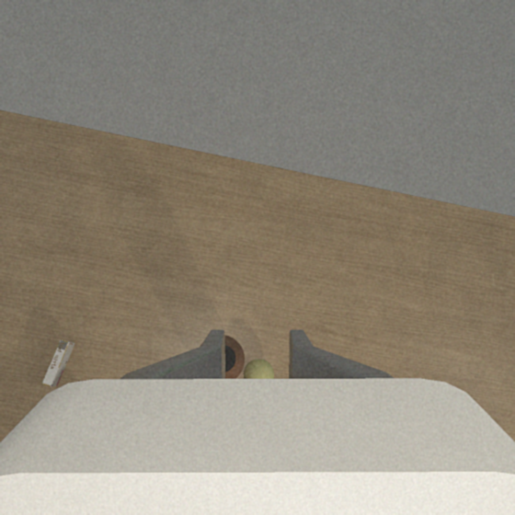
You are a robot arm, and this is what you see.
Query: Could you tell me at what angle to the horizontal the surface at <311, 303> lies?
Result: 0 deg
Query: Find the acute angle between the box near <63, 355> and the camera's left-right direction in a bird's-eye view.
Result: 73 deg
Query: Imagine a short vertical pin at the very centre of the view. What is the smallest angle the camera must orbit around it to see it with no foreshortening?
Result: 74 deg
